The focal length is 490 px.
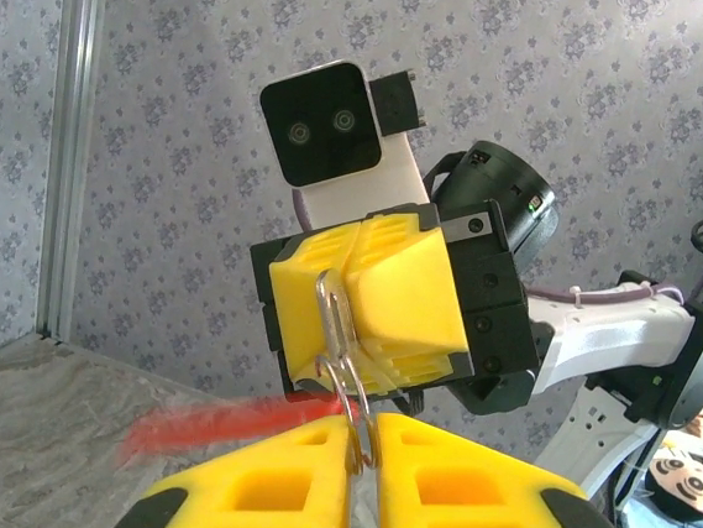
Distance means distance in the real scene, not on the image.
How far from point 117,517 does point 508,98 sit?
0.736 meters

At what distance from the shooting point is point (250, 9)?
70.2 centimetres

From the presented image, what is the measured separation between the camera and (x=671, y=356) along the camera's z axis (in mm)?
405

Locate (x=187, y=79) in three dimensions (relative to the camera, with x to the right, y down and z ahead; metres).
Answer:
(-0.255, -0.286, 0.747)

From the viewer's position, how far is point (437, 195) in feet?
0.880

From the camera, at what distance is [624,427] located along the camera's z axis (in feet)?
1.433

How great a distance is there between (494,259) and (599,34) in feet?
2.005

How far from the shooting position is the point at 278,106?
7.17 inches

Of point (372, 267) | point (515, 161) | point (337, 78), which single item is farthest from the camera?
point (515, 161)

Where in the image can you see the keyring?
(351, 392)

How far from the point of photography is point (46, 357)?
79.5cm

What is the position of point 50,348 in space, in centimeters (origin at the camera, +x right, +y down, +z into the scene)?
(-51.8, 14.4, 83.4)

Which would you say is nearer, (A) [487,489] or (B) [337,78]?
(A) [487,489]

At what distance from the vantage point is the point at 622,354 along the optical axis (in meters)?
0.382

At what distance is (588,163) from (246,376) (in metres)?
0.660

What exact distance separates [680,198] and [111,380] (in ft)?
2.983

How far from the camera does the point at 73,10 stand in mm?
716

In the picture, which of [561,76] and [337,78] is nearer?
[337,78]
